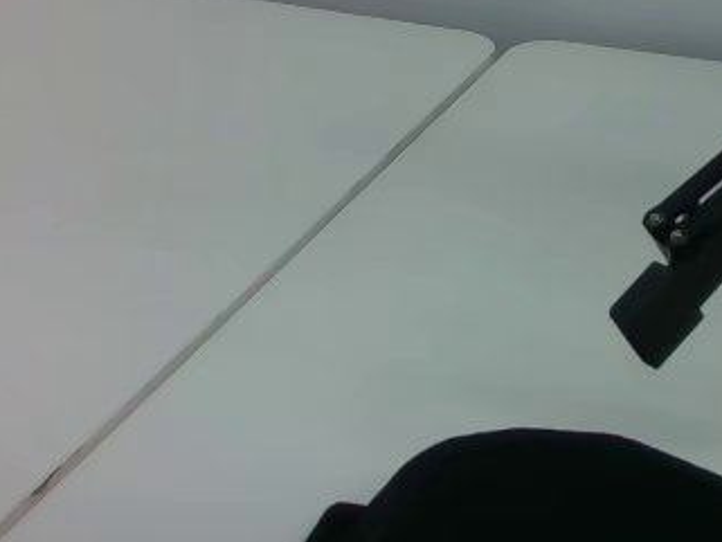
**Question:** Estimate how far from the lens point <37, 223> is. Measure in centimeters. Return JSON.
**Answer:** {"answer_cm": 64.7}

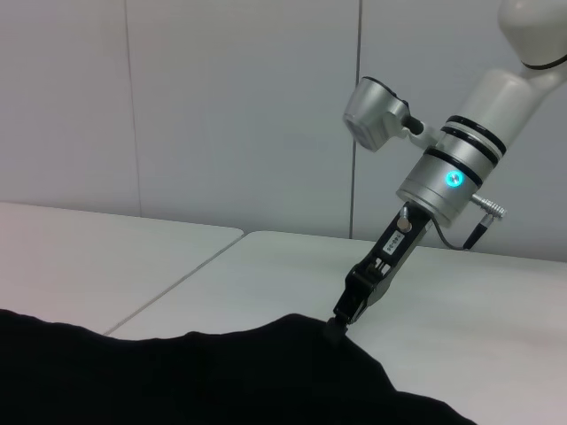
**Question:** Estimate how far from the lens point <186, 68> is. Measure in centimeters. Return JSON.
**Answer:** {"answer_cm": 88.3}

